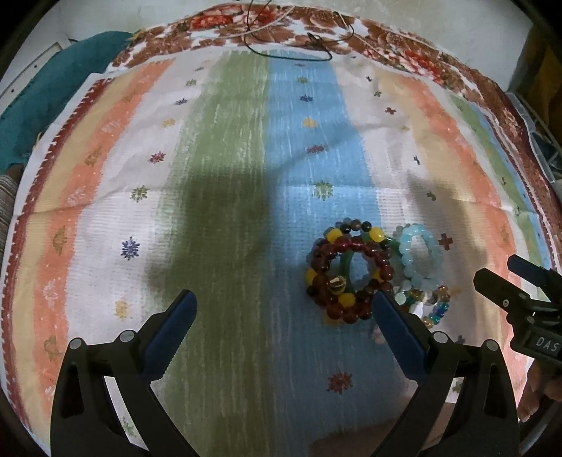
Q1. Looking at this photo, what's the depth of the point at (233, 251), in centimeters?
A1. Around 17.9 centimeters.

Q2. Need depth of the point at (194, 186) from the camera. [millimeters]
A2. Around 200 millimeters.

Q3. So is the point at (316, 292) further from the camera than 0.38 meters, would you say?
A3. No.

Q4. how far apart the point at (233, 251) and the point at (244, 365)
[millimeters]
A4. Around 95 millimeters.

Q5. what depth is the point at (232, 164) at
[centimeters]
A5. Around 21.5 centimeters.

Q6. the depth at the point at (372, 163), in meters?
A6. Around 0.229 meters.

